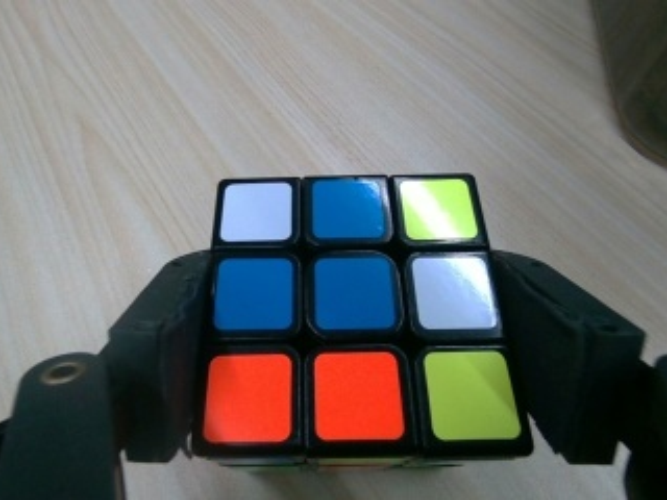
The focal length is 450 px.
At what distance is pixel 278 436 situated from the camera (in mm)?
65

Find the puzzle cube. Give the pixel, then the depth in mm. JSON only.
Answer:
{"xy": [355, 313], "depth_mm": 74}

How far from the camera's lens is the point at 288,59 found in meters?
0.20

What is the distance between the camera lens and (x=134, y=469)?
121 millimetres

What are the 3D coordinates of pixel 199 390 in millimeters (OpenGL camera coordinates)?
(-21, -22, -69)

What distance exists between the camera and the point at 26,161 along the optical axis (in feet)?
0.56

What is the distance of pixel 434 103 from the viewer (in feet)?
0.62

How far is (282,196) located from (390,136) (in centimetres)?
10.6

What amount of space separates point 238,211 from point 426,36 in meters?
0.17

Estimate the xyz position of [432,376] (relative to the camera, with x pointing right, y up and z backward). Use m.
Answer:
(0.015, -0.019, -0.070)

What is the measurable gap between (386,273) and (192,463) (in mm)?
86

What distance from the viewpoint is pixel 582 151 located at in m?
0.18

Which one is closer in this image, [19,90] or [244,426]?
[244,426]

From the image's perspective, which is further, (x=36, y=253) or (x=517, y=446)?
(x=36, y=253)

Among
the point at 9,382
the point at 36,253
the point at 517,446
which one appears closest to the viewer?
the point at 517,446

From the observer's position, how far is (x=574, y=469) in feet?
0.40

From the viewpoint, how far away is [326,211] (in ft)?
0.27

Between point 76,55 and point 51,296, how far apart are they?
12.1cm
